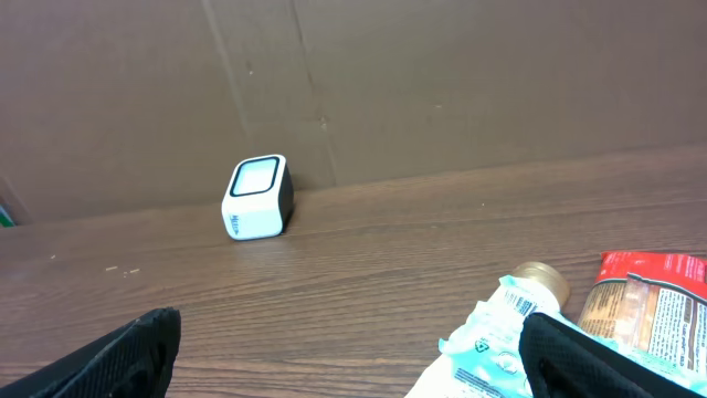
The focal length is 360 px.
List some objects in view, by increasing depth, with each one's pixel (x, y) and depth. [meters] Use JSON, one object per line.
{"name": "red snack package", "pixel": [653, 303], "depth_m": 0.252}
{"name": "white cube device", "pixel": [257, 201], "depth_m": 0.513}

